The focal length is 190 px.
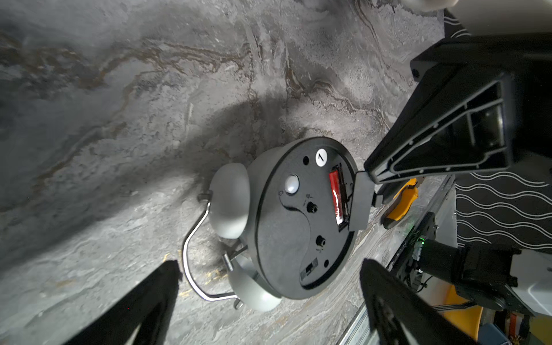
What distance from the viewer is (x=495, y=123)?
128 mm

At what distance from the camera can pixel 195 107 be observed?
0.476ft

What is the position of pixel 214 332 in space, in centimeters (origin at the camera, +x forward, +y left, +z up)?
(16.5, 4.9, -13.6)

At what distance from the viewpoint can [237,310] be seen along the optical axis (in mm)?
177

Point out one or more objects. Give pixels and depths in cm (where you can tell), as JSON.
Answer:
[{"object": "wire handle", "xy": [184, 254]}, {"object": "round white sticker", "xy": [321, 157], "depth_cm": 15.2}]

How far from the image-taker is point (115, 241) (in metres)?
0.123

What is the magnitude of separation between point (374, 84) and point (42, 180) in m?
0.348

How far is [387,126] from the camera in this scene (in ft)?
1.033

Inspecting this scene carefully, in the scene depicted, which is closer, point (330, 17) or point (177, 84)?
point (177, 84)

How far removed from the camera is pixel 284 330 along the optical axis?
0.214m

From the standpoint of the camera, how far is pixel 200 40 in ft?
0.472

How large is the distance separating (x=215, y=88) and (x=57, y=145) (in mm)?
99

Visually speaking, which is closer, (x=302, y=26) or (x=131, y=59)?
(x=131, y=59)

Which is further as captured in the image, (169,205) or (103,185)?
(169,205)

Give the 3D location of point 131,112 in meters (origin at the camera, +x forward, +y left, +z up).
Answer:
(0.123, 0.090, 0.030)

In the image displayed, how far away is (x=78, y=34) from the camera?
0.107 metres

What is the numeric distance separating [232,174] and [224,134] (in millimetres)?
44

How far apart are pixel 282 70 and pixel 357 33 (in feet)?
0.468
